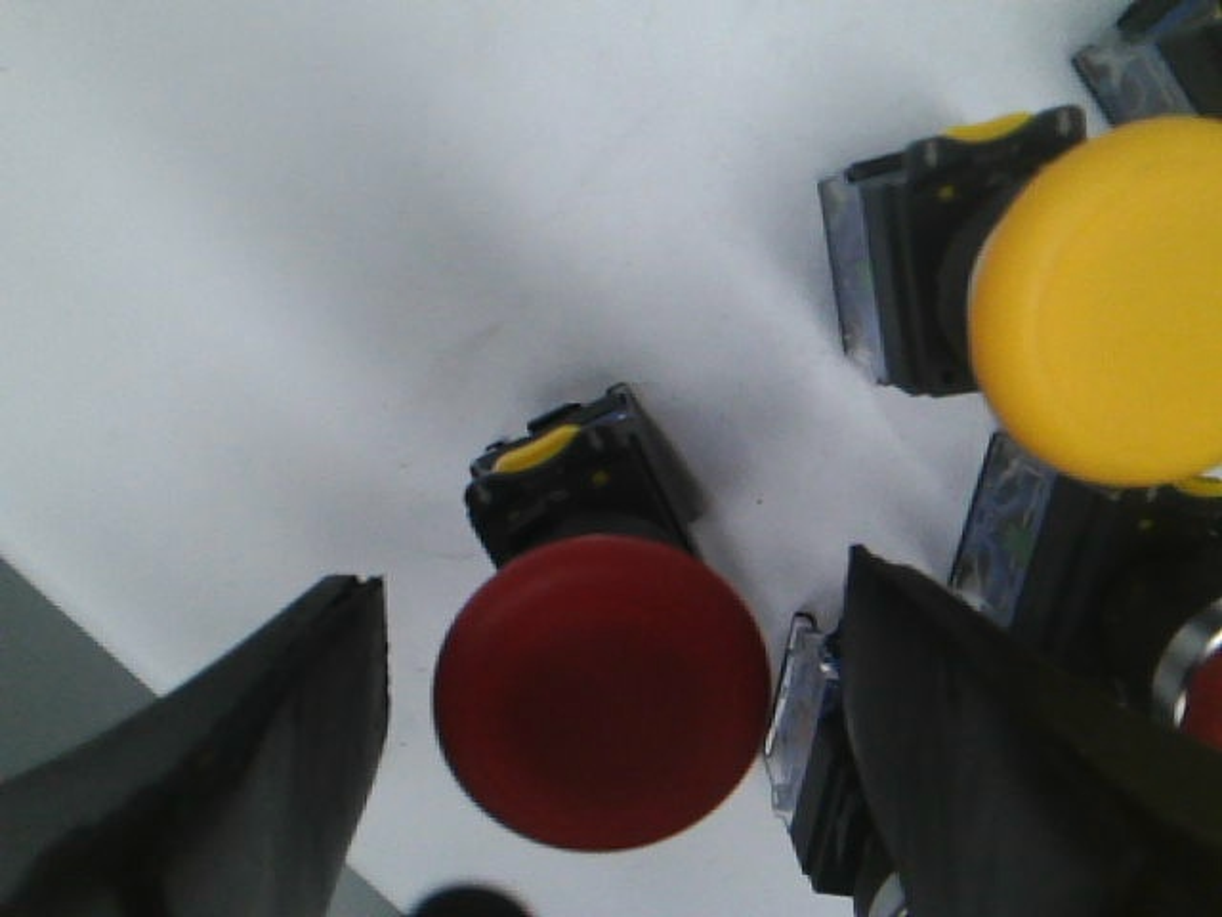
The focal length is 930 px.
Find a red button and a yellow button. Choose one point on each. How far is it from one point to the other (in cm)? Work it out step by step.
Red button: pixel (600, 688), depth ~ 10.4 cm
Yellow button: pixel (1096, 291), depth ~ 9.6 cm
Difference in the image plane ~ 6.6 cm
Depth difference = 10.4 - 9.6 = 0.8 cm
Straight-line distance = sqrt(difference in the image plane**2 + depth difference**2) = sqrt(6.6**2 + 0.8**2) = 6.6 cm
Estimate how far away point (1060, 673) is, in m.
0.09
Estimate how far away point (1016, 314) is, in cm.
9.7
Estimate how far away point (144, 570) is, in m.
0.18
